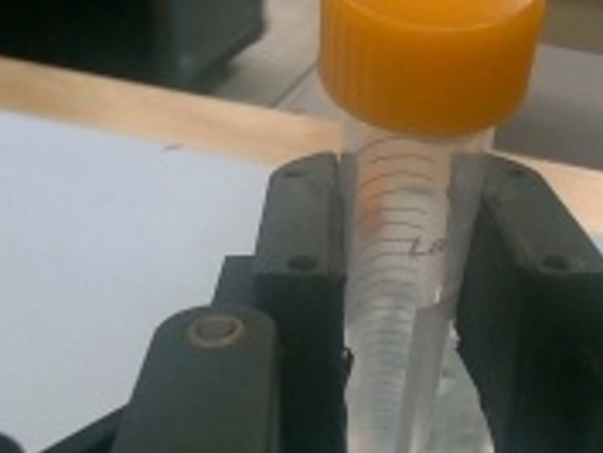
closer one? the tube at 410,240 / the point at 35,321
The tube at 410,240.
Report the point-to-point distance between the point at 45,25 and the tube at 410,240. Roughly is fine.
155 cm.
Compute the depth of the point at 267,359 in camera coordinates. Roughly is fine.
7 cm.
Find the distance between the point at 216,151 and the camera. Roughly is fine.
48 cm.
Identify whichever of the point at 63,294 and the point at 356,189 lies farther from the camera.
The point at 63,294.
depth check: the point at 45,25 beyond the point at 441,8?
Yes.
